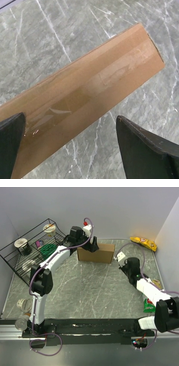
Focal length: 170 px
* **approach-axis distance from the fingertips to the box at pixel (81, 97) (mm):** 24
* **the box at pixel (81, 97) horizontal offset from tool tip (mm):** right: 11
